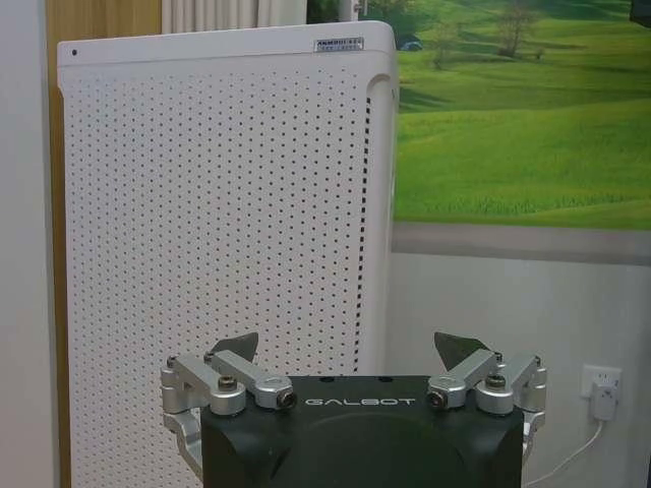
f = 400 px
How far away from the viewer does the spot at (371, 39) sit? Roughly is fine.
It's roughly 21 inches from the lens.
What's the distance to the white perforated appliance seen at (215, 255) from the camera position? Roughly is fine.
Approximately 25 inches.
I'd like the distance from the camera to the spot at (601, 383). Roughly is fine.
About 38 inches.
